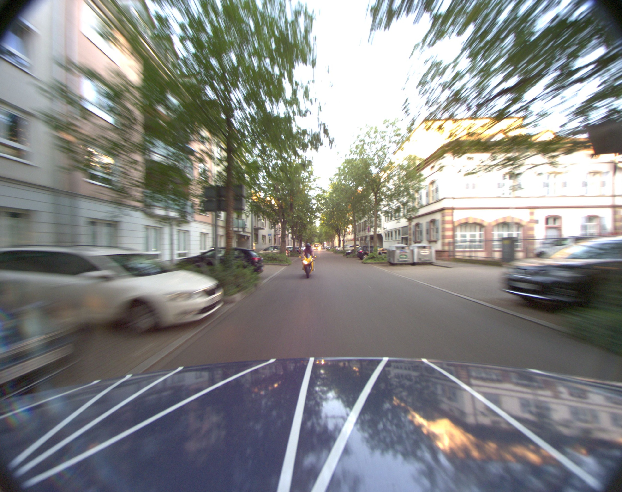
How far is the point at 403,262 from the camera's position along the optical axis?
52.2 feet

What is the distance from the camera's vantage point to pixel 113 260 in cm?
447

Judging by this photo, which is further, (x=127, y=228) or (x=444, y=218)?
(x=444, y=218)

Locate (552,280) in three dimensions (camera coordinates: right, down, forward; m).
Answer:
(5.14, 0.68, 4.68)

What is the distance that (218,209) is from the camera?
8.99 metres

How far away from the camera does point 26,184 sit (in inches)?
265

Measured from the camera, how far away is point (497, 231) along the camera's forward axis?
18696 millimetres

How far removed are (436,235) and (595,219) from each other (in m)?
12.7

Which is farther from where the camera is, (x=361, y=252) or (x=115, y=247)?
(x=361, y=252)

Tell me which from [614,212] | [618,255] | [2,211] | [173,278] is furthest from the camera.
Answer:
[614,212]

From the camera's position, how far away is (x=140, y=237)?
11.1m

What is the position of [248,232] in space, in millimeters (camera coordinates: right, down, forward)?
(-8471, -2170, 29254)

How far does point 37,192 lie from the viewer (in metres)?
6.98

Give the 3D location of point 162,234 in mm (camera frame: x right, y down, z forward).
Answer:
(-8741, -791, 12763)

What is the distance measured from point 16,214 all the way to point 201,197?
17.8 feet

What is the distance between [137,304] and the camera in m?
3.67

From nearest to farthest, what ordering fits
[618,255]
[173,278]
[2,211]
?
[618,255] → [173,278] → [2,211]

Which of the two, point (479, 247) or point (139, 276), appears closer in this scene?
point (139, 276)

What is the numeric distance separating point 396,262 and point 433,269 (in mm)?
2425

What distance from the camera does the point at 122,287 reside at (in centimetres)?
385

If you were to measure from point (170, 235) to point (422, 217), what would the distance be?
21993mm

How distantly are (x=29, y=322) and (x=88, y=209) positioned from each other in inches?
339

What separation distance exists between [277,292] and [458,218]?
17.5m
